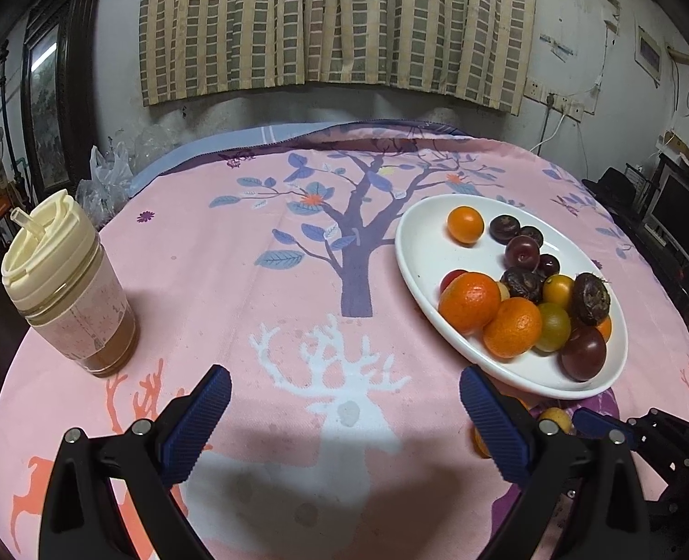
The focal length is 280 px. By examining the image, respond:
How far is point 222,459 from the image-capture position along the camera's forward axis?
4.96 inches

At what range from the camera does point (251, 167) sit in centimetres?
39.6

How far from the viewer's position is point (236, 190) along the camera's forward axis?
1.124ft

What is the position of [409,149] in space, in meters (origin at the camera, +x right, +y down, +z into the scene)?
(0.125, -0.254, 0.498)

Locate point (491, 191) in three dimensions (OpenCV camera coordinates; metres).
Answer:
(0.233, -0.142, 0.392)

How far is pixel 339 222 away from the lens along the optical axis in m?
0.30

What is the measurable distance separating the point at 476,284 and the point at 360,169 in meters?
0.29

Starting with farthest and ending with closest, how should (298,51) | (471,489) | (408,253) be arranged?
(298,51)
(408,253)
(471,489)

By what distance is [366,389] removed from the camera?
0.17m

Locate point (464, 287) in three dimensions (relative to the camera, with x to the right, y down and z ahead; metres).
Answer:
(0.072, 0.004, 0.158)

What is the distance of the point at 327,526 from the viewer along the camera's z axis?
10.5 cm

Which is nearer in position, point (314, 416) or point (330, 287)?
point (314, 416)

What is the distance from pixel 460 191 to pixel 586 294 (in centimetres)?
26.7

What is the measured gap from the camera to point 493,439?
0.244ft

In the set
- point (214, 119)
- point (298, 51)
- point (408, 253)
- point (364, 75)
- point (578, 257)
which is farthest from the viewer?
point (214, 119)

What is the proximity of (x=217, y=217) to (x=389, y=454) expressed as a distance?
28.7 centimetres

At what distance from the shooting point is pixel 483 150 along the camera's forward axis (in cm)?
51.9

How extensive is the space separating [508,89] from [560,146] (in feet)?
1.40

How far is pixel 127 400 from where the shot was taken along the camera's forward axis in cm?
14.0

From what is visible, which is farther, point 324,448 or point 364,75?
point 364,75

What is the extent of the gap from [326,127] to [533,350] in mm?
426

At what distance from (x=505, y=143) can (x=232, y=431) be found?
27.16 inches

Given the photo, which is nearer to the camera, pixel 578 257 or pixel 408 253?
pixel 408 253
